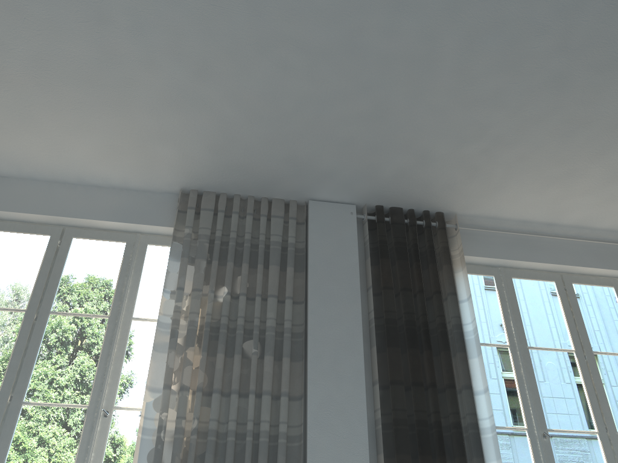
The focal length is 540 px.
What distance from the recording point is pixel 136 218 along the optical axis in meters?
3.98

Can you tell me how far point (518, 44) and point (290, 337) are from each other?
7.37ft

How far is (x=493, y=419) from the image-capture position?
3.43 meters

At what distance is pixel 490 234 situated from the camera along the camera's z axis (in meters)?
4.45

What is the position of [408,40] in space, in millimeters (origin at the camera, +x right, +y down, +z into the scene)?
(559, -1106, 2994)

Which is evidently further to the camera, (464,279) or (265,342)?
(464,279)

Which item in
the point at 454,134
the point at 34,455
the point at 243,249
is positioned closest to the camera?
the point at 34,455

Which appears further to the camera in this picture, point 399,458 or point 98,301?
point 98,301

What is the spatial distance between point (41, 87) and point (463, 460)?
3.45 meters

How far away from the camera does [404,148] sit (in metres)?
3.72

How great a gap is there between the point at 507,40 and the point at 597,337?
8.26 ft

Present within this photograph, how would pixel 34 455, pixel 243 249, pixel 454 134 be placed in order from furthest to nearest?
pixel 243 249 → pixel 454 134 → pixel 34 455

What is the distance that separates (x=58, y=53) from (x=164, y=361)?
194 centimetres

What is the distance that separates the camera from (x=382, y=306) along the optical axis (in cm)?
386

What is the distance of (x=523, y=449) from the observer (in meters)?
3.60

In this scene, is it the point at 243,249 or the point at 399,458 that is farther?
the point at 243,249

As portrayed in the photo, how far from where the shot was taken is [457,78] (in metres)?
3.21

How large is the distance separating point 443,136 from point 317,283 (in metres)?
1.33

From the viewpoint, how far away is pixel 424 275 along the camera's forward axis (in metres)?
4.09

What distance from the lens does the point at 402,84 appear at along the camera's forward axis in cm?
325

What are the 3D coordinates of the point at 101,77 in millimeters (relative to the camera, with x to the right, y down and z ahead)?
(-1251, -969, 3220)

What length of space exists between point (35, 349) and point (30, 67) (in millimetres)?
1748

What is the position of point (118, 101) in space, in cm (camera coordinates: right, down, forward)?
(-120, -86, 338)
